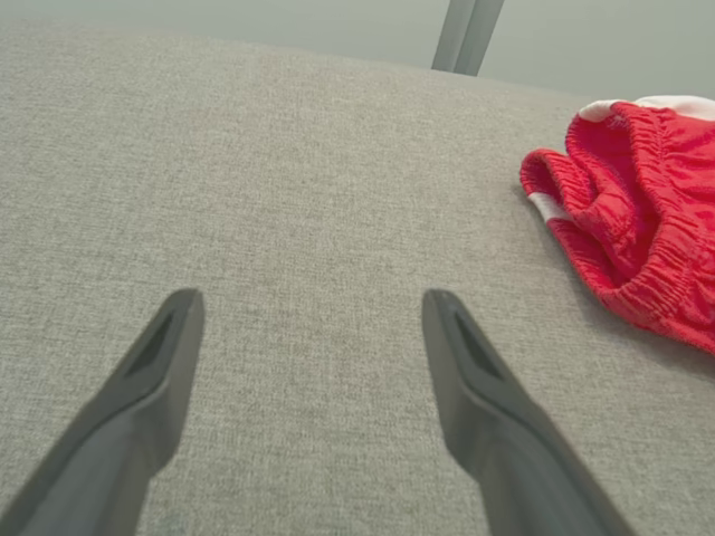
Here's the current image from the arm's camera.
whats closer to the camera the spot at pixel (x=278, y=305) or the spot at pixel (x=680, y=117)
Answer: The spot at pixel (x=278, y=305).
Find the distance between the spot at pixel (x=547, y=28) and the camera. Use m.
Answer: Approximately 0.729 metres.
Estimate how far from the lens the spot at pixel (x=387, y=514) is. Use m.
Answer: Approximately 0.155 metres.
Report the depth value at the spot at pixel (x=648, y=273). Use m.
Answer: Approximately 0.205 metres.
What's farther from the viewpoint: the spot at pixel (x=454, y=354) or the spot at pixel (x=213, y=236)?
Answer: The spot at pixel (x=213, y=236).
